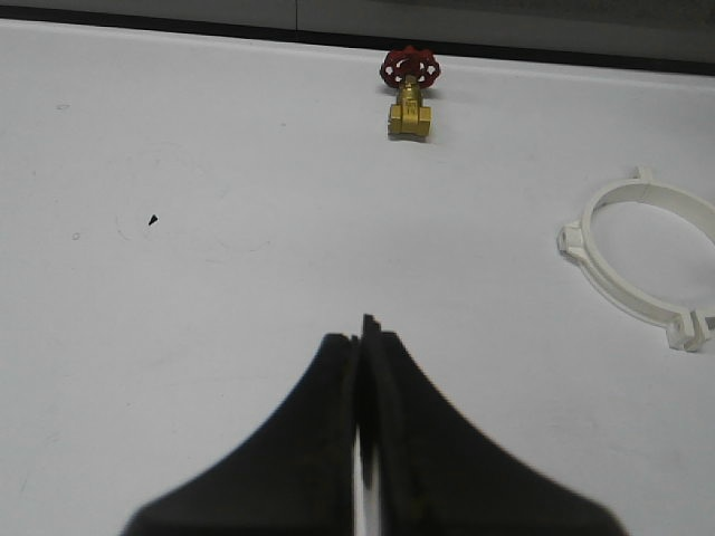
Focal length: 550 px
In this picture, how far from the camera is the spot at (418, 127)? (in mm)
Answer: About 457 mm from the camera.
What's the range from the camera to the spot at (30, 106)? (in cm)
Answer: About 45.7 cm.
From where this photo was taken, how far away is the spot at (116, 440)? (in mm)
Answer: It's roughly 306 mm from the lens.
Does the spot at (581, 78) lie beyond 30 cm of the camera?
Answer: yes
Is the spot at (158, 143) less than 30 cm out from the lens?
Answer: no
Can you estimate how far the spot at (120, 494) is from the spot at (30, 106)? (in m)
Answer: It comes to 0.331 m.
